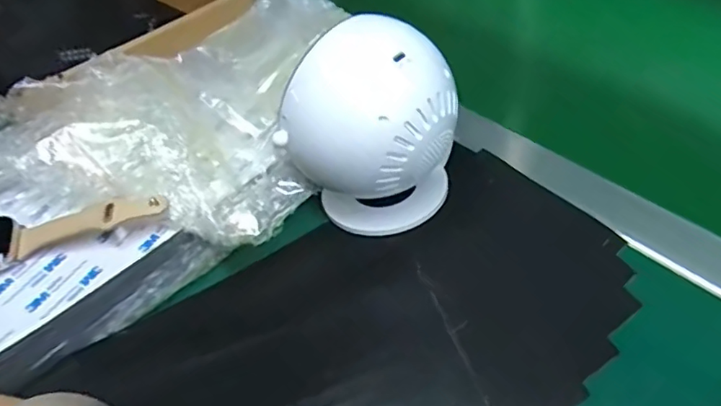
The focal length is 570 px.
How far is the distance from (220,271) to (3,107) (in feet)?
0.56

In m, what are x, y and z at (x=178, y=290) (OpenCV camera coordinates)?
(-0.111, 0.053, 0.358)

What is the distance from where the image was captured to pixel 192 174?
349mm

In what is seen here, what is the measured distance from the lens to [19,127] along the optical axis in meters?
0.37

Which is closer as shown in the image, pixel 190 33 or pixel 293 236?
pixel 293 236

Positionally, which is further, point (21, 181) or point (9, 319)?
point (21, 181)

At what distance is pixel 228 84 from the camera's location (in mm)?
411

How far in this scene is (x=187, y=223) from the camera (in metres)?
0.34

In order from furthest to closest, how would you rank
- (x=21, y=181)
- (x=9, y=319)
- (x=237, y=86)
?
(x=237, y=86) → (x=21, y=181) → (x=9, y=319)

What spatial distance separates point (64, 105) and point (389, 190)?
0.711ft

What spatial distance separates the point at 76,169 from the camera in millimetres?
360

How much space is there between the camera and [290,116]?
0.32 metres

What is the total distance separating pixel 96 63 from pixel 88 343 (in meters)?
0.18

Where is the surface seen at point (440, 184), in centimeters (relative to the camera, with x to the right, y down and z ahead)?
(5.4, -1.3, 38.0)

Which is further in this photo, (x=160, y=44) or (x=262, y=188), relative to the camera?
(x=160, y=44)

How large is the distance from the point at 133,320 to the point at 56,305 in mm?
44

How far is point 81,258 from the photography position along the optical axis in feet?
1.11

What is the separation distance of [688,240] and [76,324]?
1.250 ft

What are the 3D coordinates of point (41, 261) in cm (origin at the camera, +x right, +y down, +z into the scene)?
(-18.1, 3.3, 33.9)

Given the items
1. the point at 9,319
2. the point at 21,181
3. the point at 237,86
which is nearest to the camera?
the point at 9,319

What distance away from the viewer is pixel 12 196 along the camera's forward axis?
37.2 centimetres

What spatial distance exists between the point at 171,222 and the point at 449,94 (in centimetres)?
17.9

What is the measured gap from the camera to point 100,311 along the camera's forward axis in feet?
1.09
